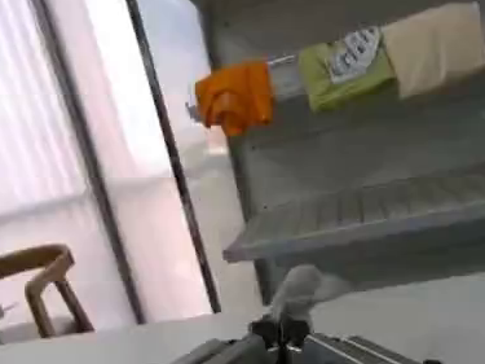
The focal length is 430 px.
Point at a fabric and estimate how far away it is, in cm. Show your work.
Pixel: (433, 40)
Opposite edges: (391, 63), (483, 33)
Span in the image = √((483 - 391)² + (63 - 33)²) = 97 px
True span ≈ 19.1 cm
Depth = focal length · true span / span in the image = 430 · 19.1 / 97 = 84.7 cm
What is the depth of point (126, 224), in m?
1.85
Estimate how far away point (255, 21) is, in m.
1.34
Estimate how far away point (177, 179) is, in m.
0.98
